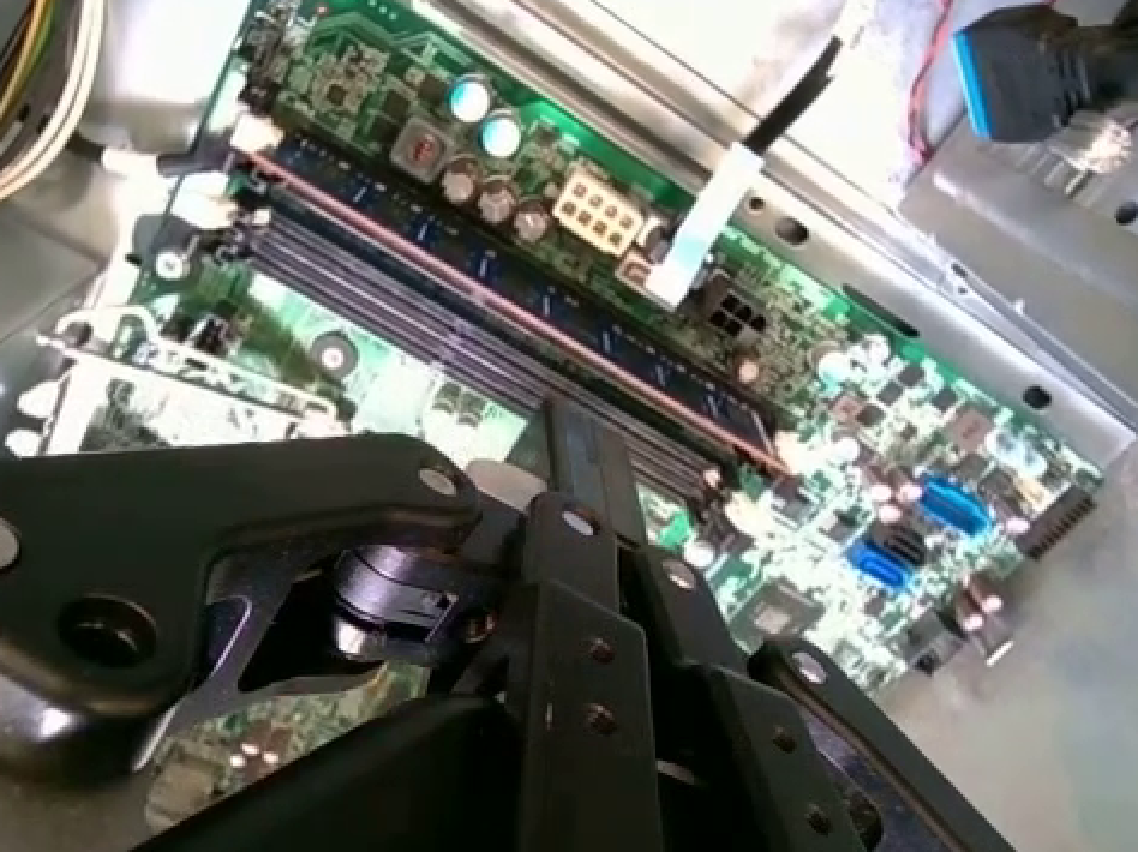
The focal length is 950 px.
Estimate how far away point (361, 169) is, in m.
0.207
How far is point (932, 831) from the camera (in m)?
0.097
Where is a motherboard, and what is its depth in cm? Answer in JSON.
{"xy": [409, 248], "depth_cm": 19.4}
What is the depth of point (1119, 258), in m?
0.152
